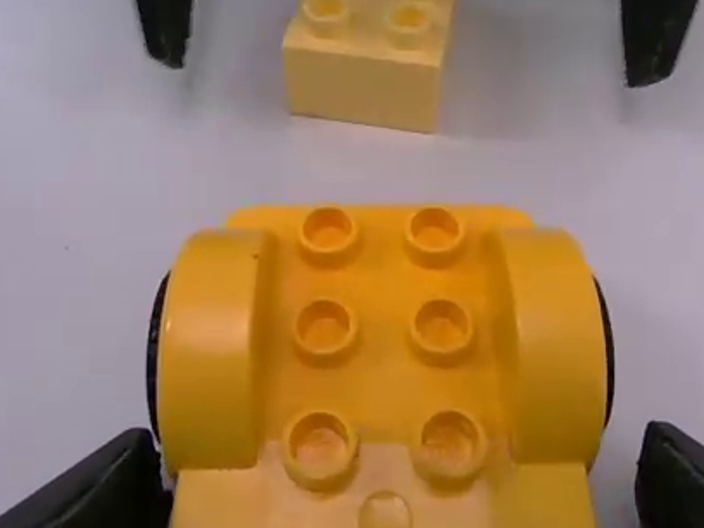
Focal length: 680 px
As the crow flies, the spot at x=199, y=316 to the block located at x=368, y=54 is 6.9 cm.
A straight line from the spot at x=251, y=214 to the spot at x=691, y=364 would be 7.8 cm long.
The photo places the spot at x=691, y=364 at a depth of 11.4 cm.
From where the picture was taken, the spot at x=383, y=88 is about 13.7 cm away.
Relative to the camera, the block located at x=368, y=54 sits at a depth of 13.0 cm.
